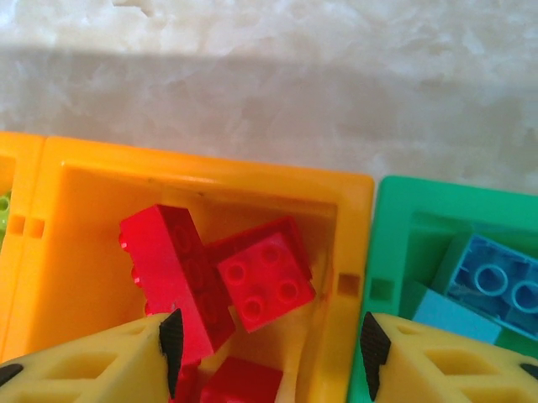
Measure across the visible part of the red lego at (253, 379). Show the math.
Real size ≈ 3.6 cm
Edge pixels: (209, 379), (281, 379)
Apparent size = 281 − 209 = 72 px
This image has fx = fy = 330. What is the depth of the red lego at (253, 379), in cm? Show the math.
Depth = focal length × real size / apparent size = 330 × 3.6 / 72 = 16.5 cm
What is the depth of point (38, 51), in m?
0.22
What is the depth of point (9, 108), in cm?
22.0
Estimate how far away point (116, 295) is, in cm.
15.6
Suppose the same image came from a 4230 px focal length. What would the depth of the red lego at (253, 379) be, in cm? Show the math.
Depth = focal length × real size / apparent size = 4230 × 3.6 / 72 = 211.5 cm
